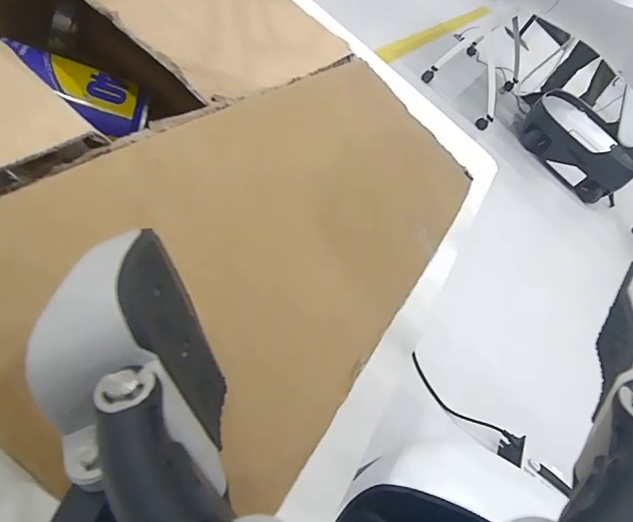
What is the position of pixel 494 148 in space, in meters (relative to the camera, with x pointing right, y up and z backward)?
(0.976, 0.621, -2.513)

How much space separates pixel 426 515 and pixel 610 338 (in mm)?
657

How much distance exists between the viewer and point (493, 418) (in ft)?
4.607

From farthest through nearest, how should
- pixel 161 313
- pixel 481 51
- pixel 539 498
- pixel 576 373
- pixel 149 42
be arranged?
pixel 481 51, pixel 576 373, pixel 539 498, pixel 149 42, pixel 161 313

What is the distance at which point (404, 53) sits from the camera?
2.707 meters

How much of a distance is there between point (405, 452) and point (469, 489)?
0.349 feet

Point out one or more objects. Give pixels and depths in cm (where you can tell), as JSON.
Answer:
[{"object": "can", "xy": [84, 92], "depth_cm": 32.5}, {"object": "box wall", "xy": [262, 217]}]

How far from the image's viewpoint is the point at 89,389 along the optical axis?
0.087 m

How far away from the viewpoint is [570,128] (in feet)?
8.207

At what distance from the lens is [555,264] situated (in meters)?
2.107

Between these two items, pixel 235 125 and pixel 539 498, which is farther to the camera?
pixel 539 498

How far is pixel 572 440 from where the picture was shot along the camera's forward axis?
1459mm

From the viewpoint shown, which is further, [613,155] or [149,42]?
[613,155]

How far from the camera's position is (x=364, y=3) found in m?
2.874

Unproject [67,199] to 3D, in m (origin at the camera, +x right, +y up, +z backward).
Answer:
(-0.072, 0.018, -0.149)

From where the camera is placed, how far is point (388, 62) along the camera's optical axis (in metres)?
2.520

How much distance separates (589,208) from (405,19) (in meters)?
1.707

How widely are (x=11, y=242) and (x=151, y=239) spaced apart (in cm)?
4.4
